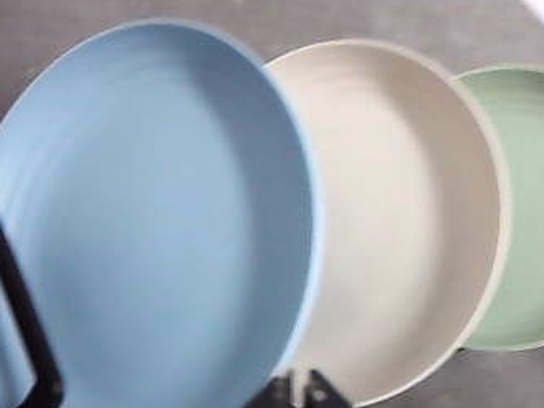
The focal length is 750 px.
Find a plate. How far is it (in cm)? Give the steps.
Position in the image: (412, 172)
Opposite edges: (383, 44), (407, 386)
Apparent size = √((407 − 383)² + (386 − 44)²) = 343 px
True size ≈ 18.1 cm
Depth = focal length × true size / apparent size = 750 × 18.1 / 343 = 39.6 cm
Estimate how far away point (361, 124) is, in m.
0.420
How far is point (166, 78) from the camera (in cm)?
34.8
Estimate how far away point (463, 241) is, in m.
0.370
